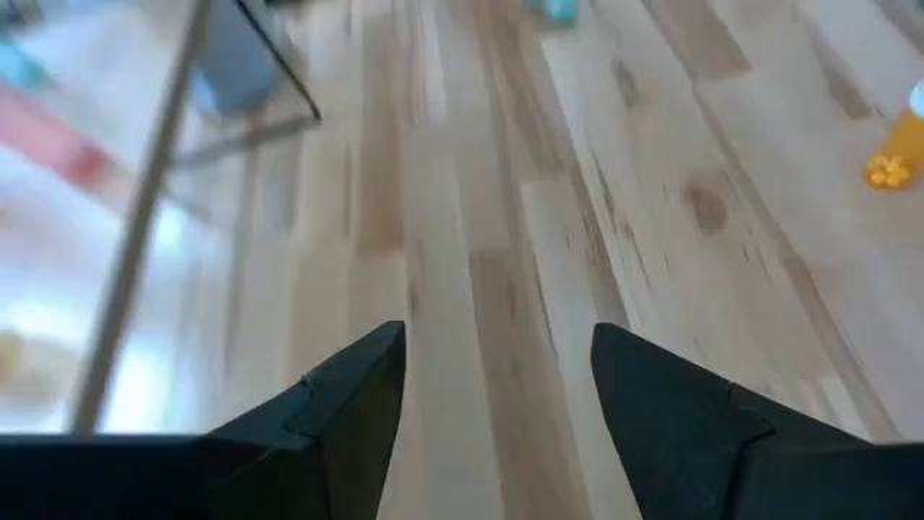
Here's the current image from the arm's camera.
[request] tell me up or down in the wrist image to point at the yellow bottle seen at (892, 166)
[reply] up
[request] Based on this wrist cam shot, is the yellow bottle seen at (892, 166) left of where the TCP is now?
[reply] no
